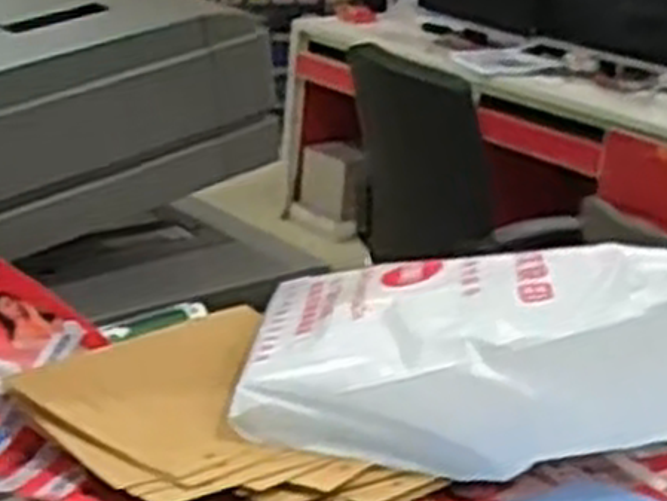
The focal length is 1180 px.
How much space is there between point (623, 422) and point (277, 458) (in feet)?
0.867

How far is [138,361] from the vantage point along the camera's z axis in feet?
3.635

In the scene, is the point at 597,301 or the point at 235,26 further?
the point at 235,26

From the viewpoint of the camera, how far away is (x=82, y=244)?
138.5cm

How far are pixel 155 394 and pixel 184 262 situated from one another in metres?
0.360

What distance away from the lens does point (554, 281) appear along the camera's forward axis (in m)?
0.952

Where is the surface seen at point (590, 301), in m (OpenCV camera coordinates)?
(0.192, 0.038, 0.905)

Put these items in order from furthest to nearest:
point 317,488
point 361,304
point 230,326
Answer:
1. point 230,326
2. point 361,304
3. point 317,488

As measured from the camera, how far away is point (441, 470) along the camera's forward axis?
933 millimetres

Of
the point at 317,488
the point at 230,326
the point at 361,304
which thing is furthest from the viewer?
the point at 230,326

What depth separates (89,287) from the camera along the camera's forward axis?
1.363 m

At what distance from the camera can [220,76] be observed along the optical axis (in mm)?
1259

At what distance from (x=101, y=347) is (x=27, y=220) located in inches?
10.67

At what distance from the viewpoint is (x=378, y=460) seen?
925mm

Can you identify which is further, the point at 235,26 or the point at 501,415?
the point at 235,26

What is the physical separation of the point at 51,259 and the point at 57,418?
1.341 feet

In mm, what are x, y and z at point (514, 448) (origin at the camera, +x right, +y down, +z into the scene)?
(138, 152, 926)

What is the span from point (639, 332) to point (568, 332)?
0.050m

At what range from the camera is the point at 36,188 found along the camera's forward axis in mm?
1298

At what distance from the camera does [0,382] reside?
1052mm

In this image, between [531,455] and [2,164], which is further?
[2,164]

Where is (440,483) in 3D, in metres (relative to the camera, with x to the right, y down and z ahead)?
(0.083, 0.183, 0.941)

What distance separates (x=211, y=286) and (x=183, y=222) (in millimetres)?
91
